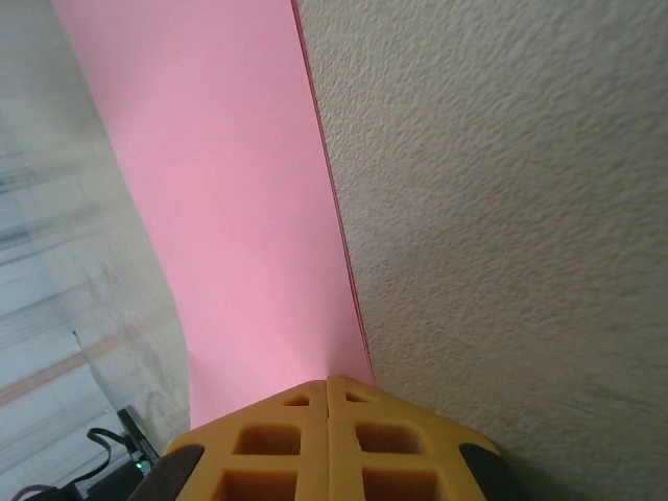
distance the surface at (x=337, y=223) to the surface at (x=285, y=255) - 18 mm.
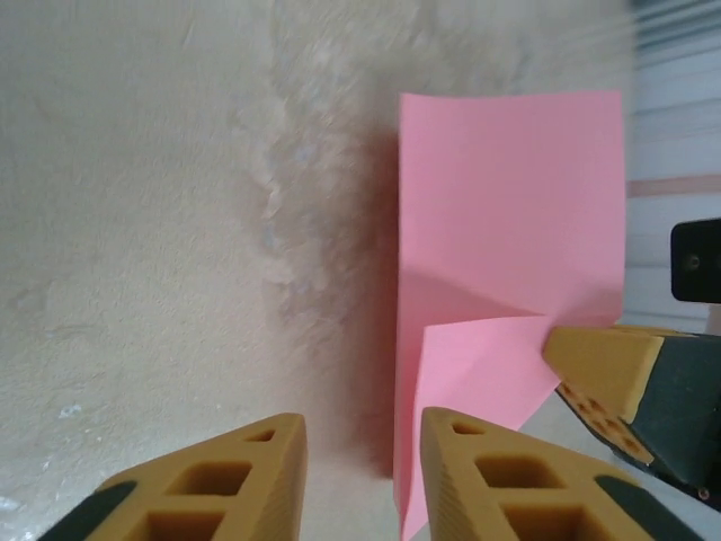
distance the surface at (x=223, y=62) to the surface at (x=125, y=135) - 48 mm.
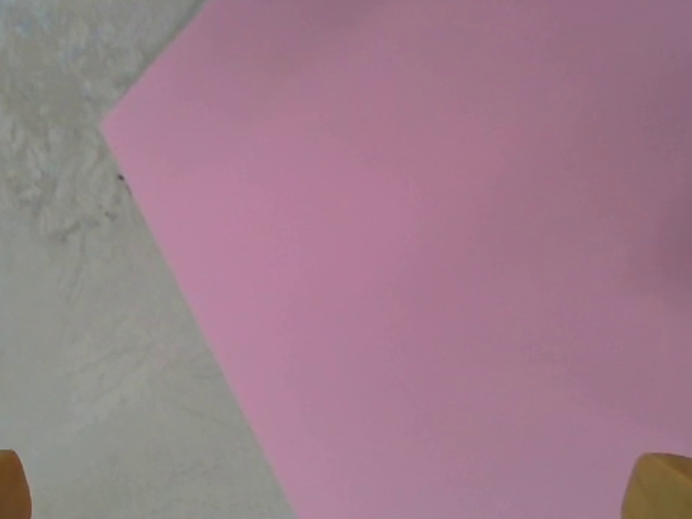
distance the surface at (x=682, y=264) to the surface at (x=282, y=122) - 102 mm.
